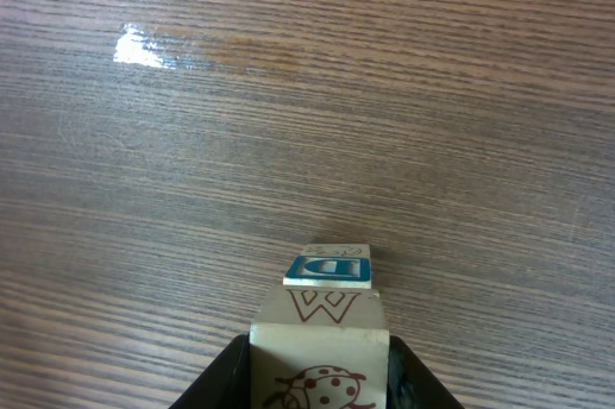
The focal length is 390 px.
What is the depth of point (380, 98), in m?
0.177
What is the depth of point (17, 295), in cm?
21.0
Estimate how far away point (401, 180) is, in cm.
18.1
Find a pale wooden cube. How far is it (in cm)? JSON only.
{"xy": [318, 327], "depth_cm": 8.2}
